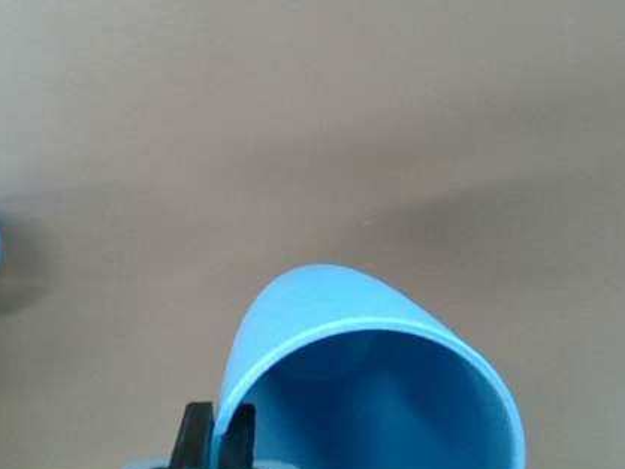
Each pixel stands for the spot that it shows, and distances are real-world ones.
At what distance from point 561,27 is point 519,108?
0.062 metres

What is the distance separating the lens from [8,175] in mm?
411

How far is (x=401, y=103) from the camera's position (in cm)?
43.4

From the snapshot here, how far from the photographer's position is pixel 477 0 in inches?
16.47

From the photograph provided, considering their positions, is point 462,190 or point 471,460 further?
point 462,190

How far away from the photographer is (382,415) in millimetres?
225

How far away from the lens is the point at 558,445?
551 millimetres

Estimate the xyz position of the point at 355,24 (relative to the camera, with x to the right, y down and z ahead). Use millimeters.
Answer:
(30, -149, 412)

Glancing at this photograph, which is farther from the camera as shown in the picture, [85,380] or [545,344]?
[545,344]

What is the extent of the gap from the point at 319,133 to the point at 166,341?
0.209 metres

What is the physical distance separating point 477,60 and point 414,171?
91 mm

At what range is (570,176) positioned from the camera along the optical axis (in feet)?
1.540

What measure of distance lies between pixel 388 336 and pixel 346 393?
0.103ft

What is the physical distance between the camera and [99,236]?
1.427ft

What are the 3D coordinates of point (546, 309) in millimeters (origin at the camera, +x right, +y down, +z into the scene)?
(196, 63, 504)

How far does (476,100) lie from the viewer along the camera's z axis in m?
0.441

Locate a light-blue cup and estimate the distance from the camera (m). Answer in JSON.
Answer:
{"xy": [377, 414], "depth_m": 0.228}

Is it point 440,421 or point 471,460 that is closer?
point 471,460
